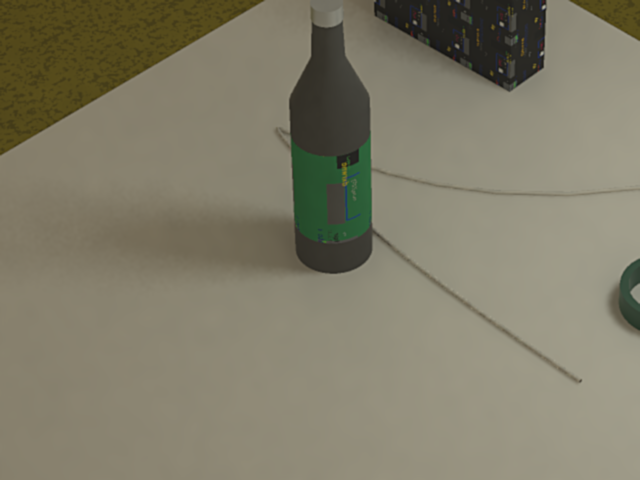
> How far back from the lens is pixel x=262, y=28 in m? Format: JSON
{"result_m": 2.80}
> How far is pixel x=419, y=218 from me, looking through this camera in m? Format: JSON
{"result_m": 2.57}
> Which is closer to where the photo was taken from, pixel x=303, y=233 or pixel x=75, y=105? Format: JSON
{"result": "pixel x=303, y=233"}
> distance from the bottle at x=331, y=152 to pixel x=262, y=28 in m? Format: JSON
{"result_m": 0.43}
> Where along the depth axis is the bottle at x=331, y=152, counting from the camera in m? Format: JSON
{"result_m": 2.41}
